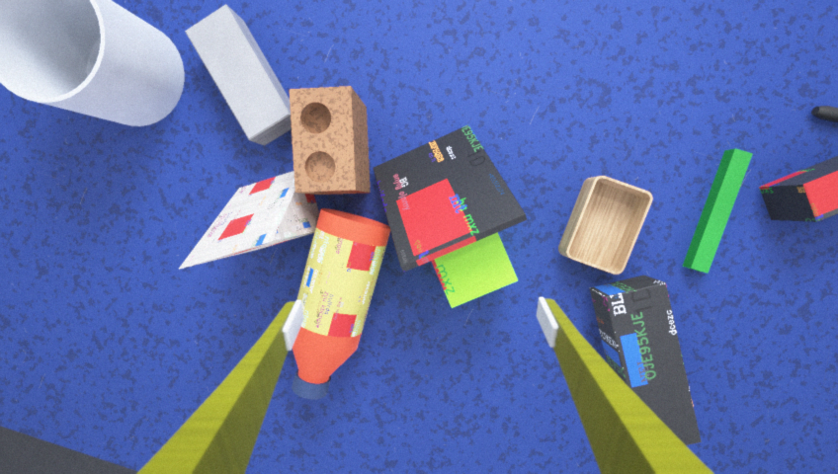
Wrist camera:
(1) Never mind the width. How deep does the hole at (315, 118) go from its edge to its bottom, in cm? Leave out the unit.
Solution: 1.4
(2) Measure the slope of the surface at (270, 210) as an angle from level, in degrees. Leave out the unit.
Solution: 63
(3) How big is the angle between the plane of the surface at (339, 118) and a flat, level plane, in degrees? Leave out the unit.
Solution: 0
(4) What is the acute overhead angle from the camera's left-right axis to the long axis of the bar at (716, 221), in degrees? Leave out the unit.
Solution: 73
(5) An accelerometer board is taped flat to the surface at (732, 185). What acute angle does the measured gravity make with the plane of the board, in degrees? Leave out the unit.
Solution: 90
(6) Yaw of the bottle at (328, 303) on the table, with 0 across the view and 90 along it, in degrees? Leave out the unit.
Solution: 74
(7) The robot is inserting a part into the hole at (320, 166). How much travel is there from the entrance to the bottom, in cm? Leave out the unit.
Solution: 0.7
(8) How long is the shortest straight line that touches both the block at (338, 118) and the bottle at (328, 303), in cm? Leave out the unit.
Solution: 1.2
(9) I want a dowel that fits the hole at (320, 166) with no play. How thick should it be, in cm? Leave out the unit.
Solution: 2.3
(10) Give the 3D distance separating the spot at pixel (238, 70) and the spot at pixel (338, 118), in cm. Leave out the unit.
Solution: 10.4
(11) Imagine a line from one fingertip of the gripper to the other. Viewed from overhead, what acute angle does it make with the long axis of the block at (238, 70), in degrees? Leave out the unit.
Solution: 61
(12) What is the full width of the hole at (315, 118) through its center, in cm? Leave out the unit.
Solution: 2.3
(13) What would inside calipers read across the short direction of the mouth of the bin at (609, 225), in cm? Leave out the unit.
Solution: 4.5
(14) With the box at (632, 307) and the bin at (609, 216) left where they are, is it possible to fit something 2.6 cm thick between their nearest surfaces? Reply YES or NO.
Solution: NO
